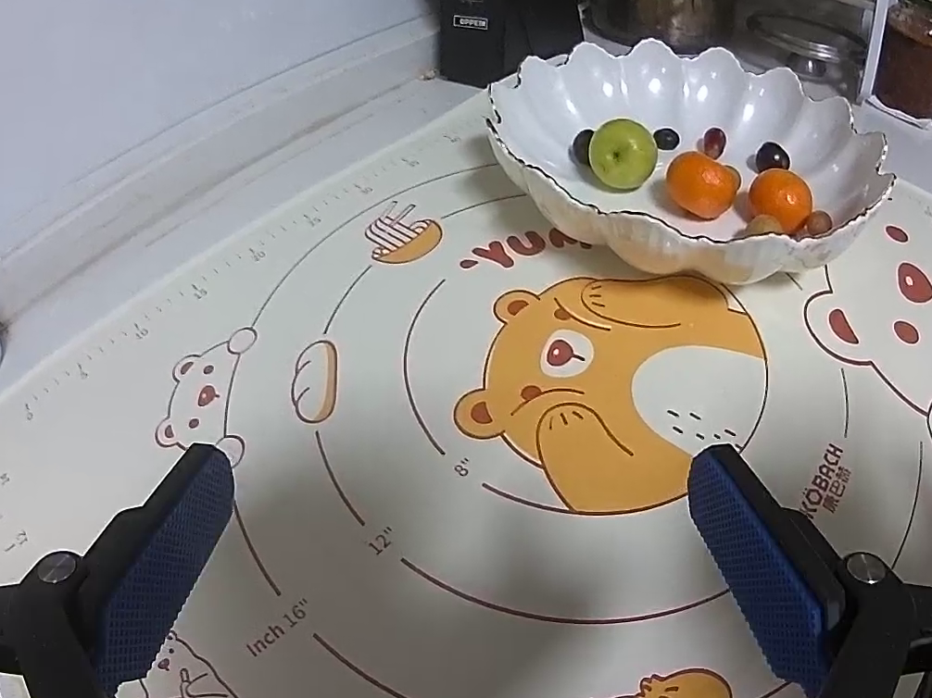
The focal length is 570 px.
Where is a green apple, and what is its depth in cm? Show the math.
Location: (621, 153)
Edge pixels: (623, 118), (623, 191)
Size in the image = 191 - 118 = 73 px
Real size ≈ 5.0 cm
Depth = focal length · real size / size in the image = 570 · 5.0 / 73 = 39.0 cm
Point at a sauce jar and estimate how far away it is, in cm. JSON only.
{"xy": [922, 49], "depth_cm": 43.2}
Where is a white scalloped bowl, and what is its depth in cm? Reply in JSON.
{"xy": [746, 105], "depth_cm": 42.7}
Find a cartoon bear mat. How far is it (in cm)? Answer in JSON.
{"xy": [373, 586], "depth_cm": 21.0}
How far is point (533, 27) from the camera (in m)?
0.54
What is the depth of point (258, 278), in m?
0.36
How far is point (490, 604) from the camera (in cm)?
20.2
